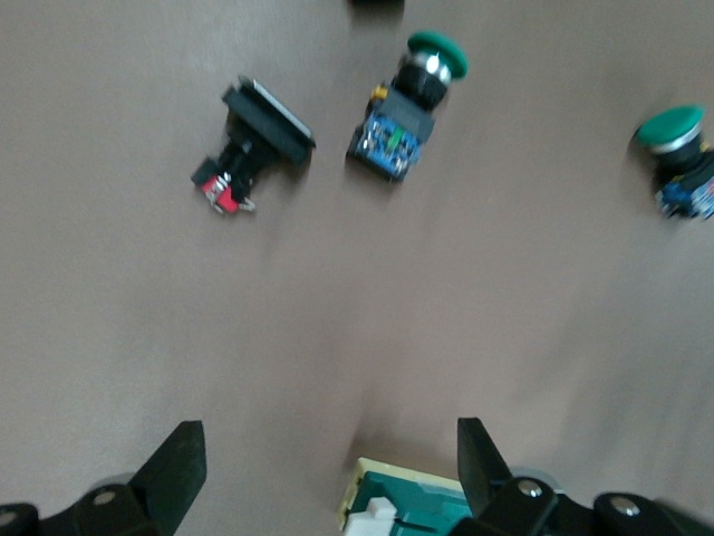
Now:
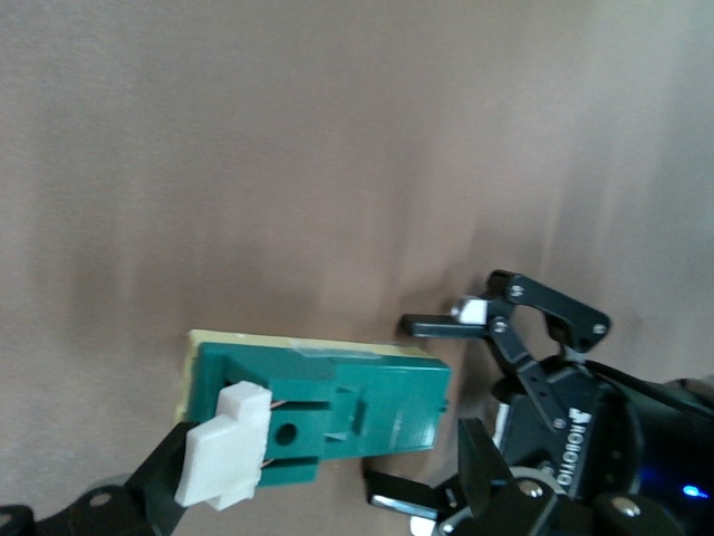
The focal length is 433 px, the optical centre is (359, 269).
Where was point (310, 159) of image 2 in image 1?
[448, 362]
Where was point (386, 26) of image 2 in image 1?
[510, 283]
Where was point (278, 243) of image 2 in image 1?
[418, 411]
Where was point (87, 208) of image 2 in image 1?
[323, 383]
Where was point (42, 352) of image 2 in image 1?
[283, 457]
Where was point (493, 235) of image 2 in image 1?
[569, 418]
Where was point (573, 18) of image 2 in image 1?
[655, 268]
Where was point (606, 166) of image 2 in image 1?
[677, 373]
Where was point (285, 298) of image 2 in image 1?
[416, 445]
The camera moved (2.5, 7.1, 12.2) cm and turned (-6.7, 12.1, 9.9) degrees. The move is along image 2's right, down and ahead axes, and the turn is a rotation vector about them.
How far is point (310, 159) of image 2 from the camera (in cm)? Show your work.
Same point in image 1: (448, 362)
Lens distortion: small
Corrected for the turn = (448, 362) rotated by (6.7, -12.1, -9.9) degrees = (365, 300)
Shift in y = 300 - 159 = 141 px
Pixels from centre = 300 - 269 = 31 px
Depth = (focal length * move down - pixels from centre * move ahead) / shift = (433 * 7.1 - 31 * 12.2) / 141 = (3074.3 - 378.2) / 141 = 2696.1 / 141 = 19.1 cm
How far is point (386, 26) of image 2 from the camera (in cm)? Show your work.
Same point in image 1: (510, 283)
Lens distortion: small
Corrected for the turn = (510, 283) rotated by (6.7, -12.1, -9.9) degrees = (410, 215)
Shift in y = 215 - 26 = 189 px
Pixels from centre = 215 - 269 = -54 px
Depth = (focal length * move down - pixels from centre * move ahead) / shift = (433 * 7.1 - (-54) * 12.2) / 189 = (3074.3 - (-658.8)) / 189 = 3733.1 / 189 = 19.8 cm
